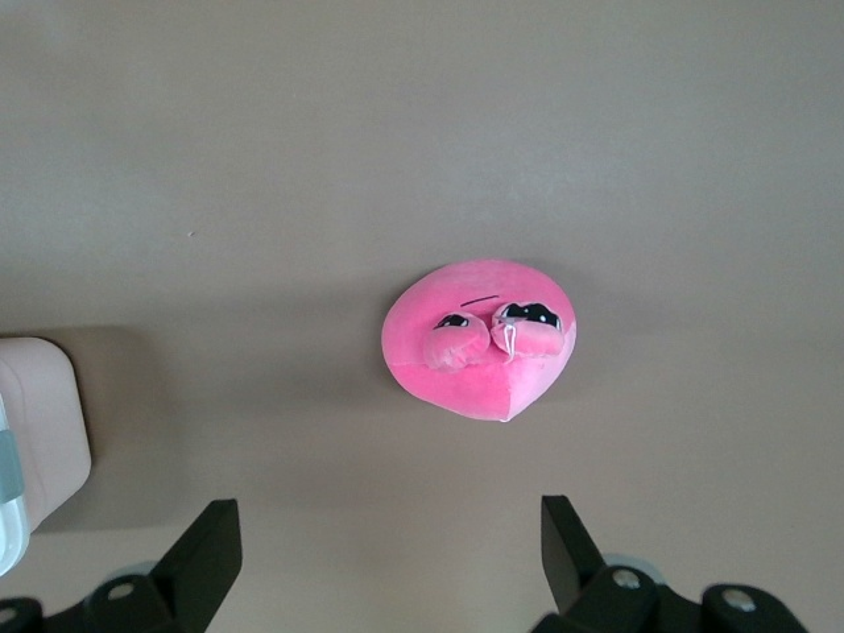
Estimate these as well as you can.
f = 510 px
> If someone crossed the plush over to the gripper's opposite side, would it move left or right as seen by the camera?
left
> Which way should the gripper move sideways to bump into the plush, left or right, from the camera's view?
right
